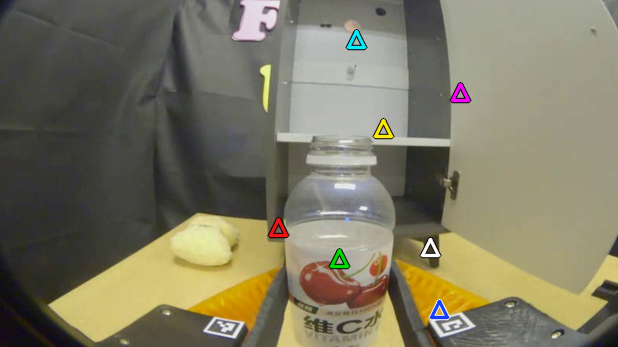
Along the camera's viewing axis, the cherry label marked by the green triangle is 109 millimetres out.
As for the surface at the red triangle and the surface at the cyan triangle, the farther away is the surface at the cyan triangle.
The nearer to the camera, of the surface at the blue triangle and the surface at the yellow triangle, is the surface at the blue triangle.
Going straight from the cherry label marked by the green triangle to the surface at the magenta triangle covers 423 millimetres.
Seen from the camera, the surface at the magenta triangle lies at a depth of 368 millimetres.
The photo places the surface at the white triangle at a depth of 467 millimetres.
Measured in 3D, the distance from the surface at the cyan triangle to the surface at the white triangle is 663 millimetres.
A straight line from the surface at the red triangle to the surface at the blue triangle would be 380 millimetres long.
